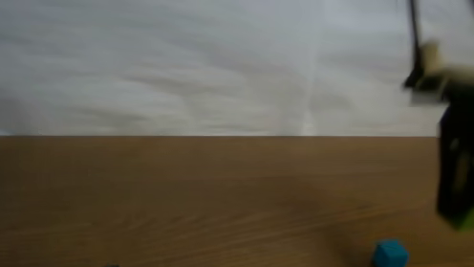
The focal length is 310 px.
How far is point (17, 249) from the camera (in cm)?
32.7
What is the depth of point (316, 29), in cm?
57.6
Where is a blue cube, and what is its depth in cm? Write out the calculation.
Position in the image: (391, 256)
Edge pixels: (373, 256), (408, 256)
Span in the image = 408 - 373 = 35 px
True span ≈ 3.8 cm
Distance = focal length * true span / span in the image = 310 * 3.8 / 35 = 33.7 cm
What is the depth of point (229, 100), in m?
0.608
